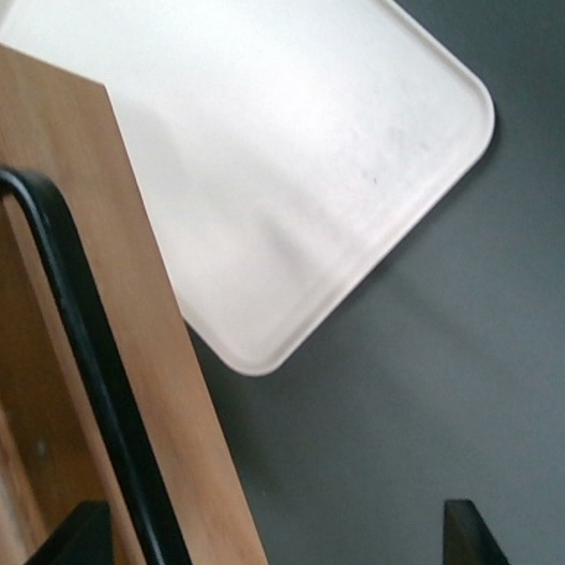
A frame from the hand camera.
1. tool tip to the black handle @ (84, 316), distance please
0.081 m
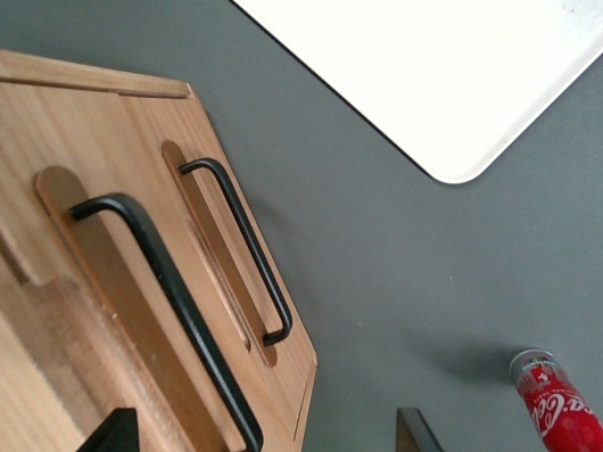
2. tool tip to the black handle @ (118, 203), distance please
0.117 m
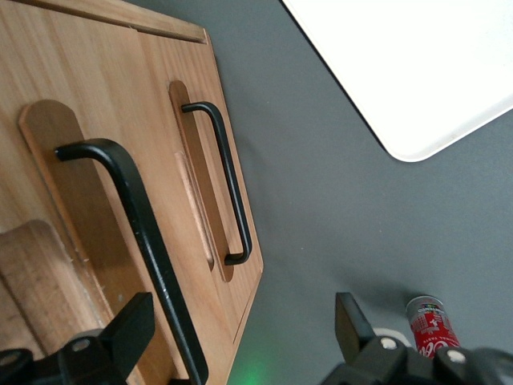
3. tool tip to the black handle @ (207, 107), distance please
0.180 m
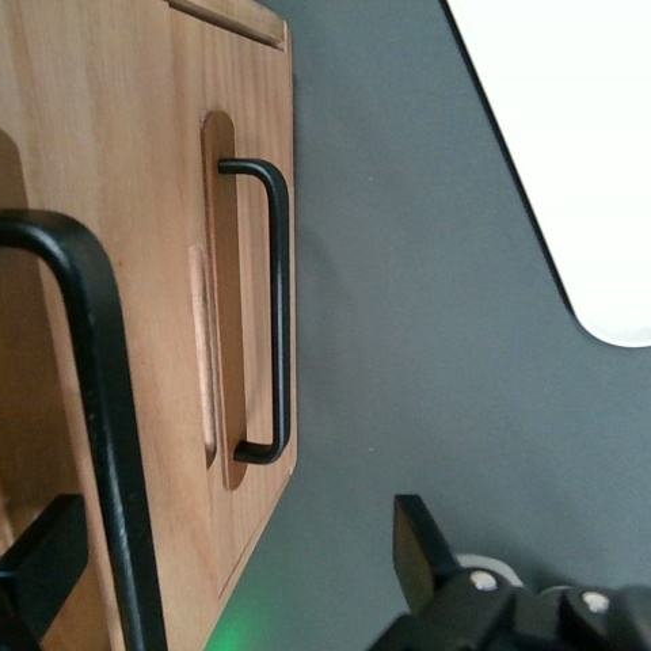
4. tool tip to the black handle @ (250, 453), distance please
0.150 m
